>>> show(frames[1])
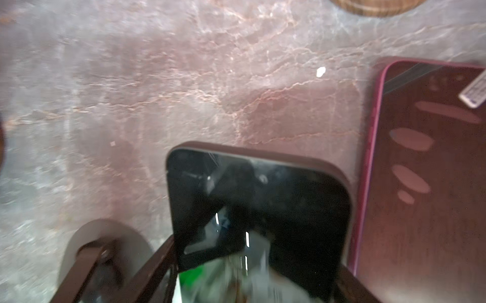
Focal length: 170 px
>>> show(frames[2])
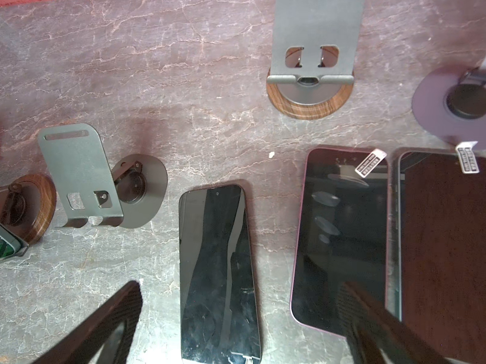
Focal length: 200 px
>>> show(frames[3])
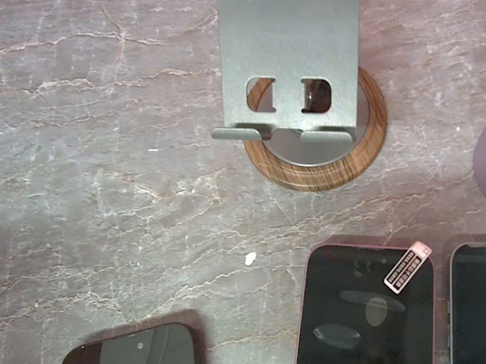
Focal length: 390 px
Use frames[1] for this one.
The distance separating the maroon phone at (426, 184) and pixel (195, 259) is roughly 136 mm.
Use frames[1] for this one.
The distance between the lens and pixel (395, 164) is 105 mm.
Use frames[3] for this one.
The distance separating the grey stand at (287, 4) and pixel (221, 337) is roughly 162 mm.
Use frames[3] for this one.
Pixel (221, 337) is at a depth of 219 mm.
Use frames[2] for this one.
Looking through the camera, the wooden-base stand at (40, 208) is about 243 mm away.
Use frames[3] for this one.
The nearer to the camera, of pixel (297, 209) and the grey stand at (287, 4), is the grey stand at (287, 4).
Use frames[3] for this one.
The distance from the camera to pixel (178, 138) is 284 mm.
